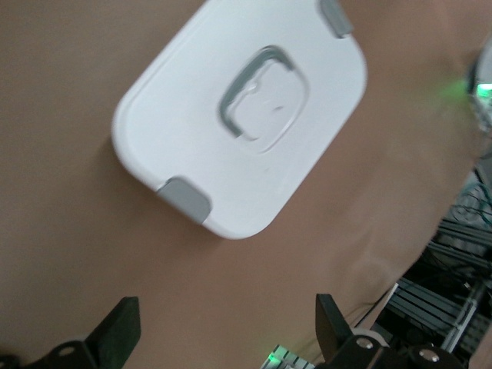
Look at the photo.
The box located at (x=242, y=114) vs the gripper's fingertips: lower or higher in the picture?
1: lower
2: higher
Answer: 2
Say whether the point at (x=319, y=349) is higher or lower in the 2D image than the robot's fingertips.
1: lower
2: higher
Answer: 1
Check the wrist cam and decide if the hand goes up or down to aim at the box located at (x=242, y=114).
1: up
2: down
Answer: 1
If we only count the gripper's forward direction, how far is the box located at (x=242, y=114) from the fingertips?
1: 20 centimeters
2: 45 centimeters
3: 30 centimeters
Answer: 1
